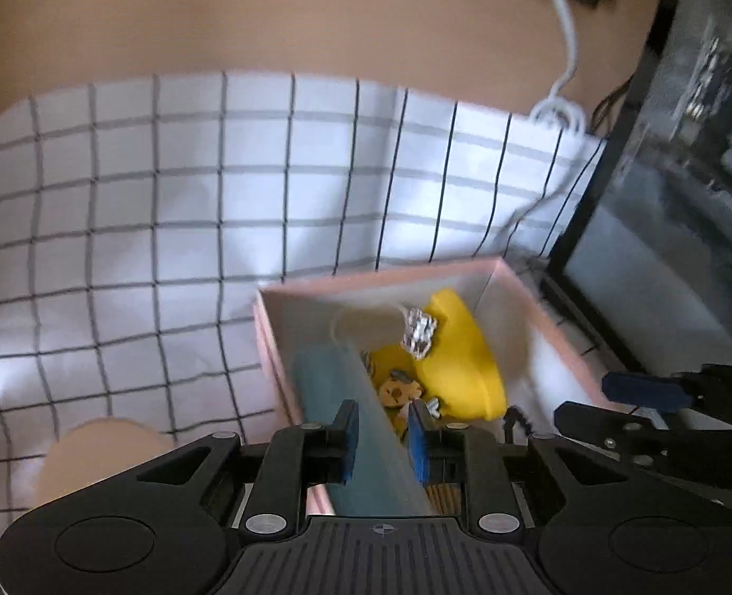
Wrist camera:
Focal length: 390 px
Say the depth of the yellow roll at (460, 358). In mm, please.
approx. 232 mm

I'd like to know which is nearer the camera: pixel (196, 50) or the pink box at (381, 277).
pixel (196, 50)

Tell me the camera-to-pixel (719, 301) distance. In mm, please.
approx. 214 mm

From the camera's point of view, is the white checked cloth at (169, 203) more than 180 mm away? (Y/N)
Y

